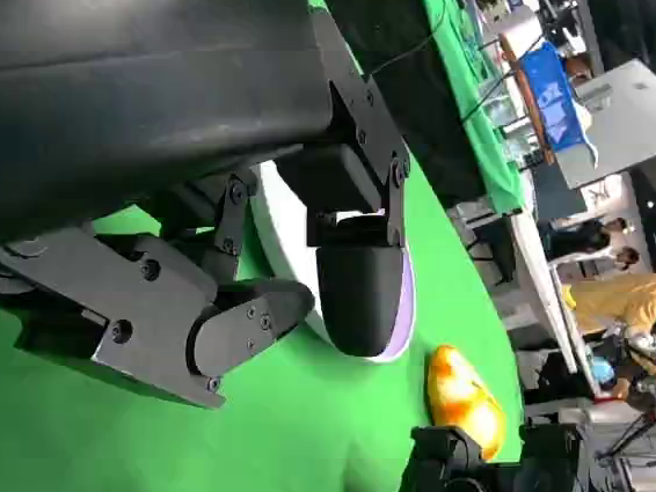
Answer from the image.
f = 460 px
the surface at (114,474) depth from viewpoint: 14.7 centimeters
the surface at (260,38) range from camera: 7.6 centimeters
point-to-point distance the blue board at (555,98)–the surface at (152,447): 108.9 centimeters
